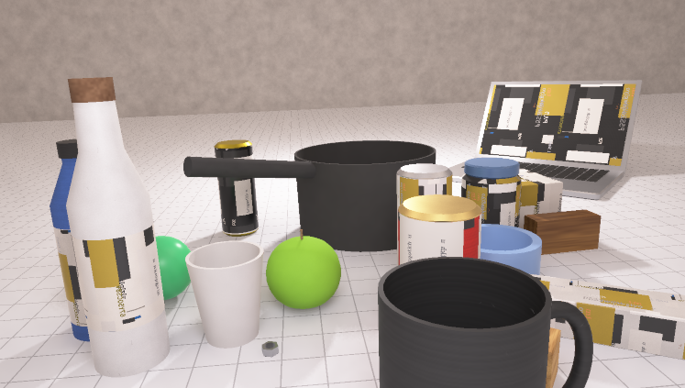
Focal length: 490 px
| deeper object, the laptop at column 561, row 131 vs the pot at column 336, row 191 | laptop |
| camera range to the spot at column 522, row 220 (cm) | 63.9 |
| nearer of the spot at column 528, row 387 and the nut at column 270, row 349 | spot at column 528, row 387 |
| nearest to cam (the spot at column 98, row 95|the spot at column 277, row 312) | spot at column 98, row 95 |
